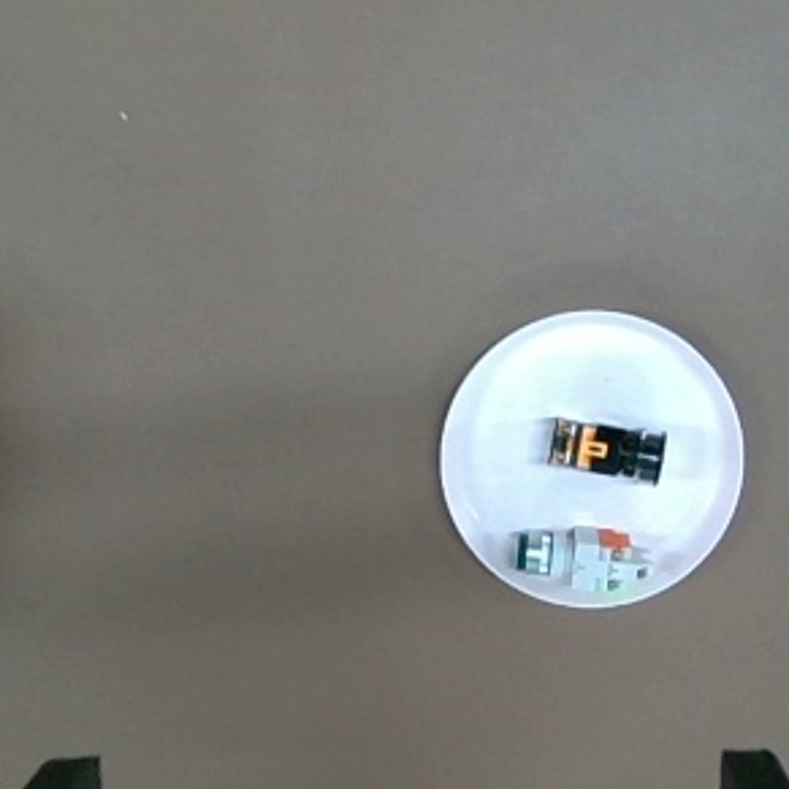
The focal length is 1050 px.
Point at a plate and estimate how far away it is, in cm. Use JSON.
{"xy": [597, 367], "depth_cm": 65.0}
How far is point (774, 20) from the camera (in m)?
0.618
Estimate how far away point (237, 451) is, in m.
0.668
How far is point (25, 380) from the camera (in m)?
0.667
